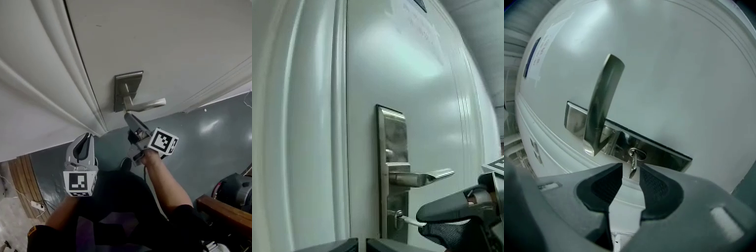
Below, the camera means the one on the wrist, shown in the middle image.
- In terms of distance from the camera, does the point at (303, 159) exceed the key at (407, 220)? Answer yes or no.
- No
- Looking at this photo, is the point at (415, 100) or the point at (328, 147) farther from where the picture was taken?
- The point at (415, 100)
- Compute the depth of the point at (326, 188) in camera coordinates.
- About 5.9 inches
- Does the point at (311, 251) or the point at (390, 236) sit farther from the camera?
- The point at (390, 236)
